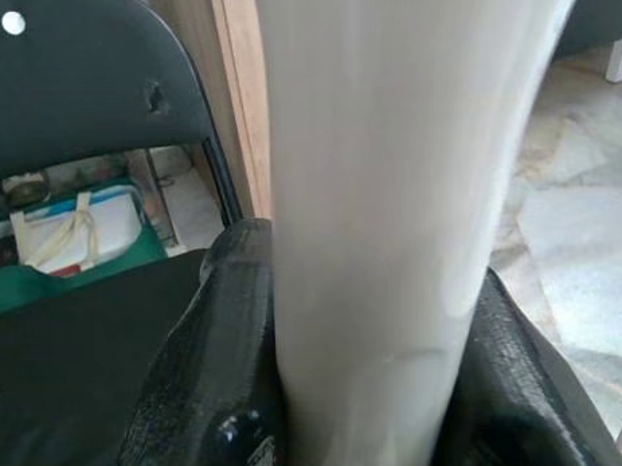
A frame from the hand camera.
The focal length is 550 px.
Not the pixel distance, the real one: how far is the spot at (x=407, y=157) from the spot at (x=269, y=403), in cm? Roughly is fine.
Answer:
Best guess: 3 cm.
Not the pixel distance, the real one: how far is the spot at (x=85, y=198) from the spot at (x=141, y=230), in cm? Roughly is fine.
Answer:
Best guess: 17 cm.
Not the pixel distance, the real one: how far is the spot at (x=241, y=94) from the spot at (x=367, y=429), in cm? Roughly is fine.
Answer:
Best guess: 91 cm.
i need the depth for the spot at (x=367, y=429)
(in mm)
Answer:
Somewhere near 61 mm.
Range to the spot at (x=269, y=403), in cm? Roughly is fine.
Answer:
6 cm from the camera.
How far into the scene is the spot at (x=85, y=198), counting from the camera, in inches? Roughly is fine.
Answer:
About 41 in.
